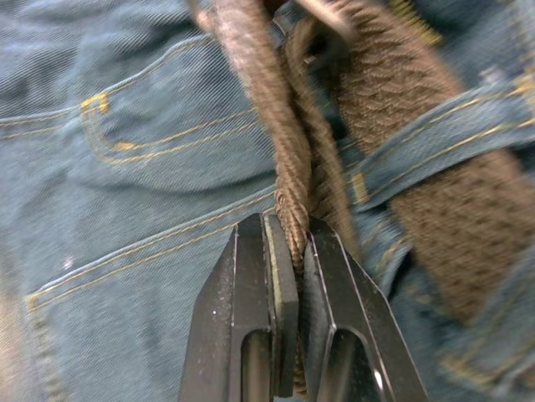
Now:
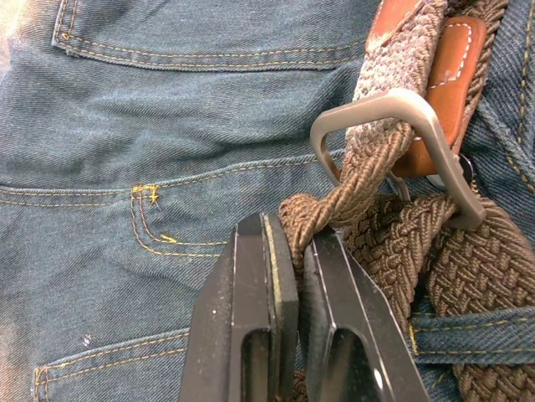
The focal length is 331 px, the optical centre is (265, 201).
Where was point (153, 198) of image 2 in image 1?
[103, 107]
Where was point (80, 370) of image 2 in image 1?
[66, 291]
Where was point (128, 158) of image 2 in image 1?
[73, 71]
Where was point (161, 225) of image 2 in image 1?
[116, 133]
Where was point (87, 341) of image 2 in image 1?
[68, 263]
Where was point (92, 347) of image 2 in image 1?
[74, 268]
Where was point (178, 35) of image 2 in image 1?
out of view
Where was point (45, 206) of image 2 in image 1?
out of view
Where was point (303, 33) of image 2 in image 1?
out of view
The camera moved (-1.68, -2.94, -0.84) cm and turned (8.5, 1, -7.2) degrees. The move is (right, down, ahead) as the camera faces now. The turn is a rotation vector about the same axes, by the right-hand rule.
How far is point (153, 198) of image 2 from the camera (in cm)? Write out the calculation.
In image 1: (103, 107)
Lens distortion: small
Corrected for the turn = (103, 107) rotated by (-8.5, -1, 7.2) degrees = (111, 138)
Shift in y = 138 − 198 = -60 px
Pixels from centre = 138 − 201 = -63 px
Depth = (focal length × move down − pixels from centre × move ahead) ÷ shift = (331 × (-2.94) − (-63) × (-0.84)) ÷ (-60) = (-973.14 − 52.92) ÷ (-60) = -1026.06 ÷ (-60) = 17.1 cm
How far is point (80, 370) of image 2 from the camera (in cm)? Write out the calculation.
In image 1: (66, 291)
Lens distortion: small
Corrected for the turn = (66, 291) rotated by (-8.5, -1, 7.2) degrees = (35, 319)
Shift in y = 319 − 370 = -51 px
Pixels from centre = 319 − 201 = 118 px
Depth = (focal length × move down − pixels from centre × move ahead) ÷ shift = (331 × (-2.94) − 118 × (-0.84)) ÷ (-51) = (-973.14 − (-99.12)) ÷ (-51) = -874.02 ÷ (-51) = 17.1 cm
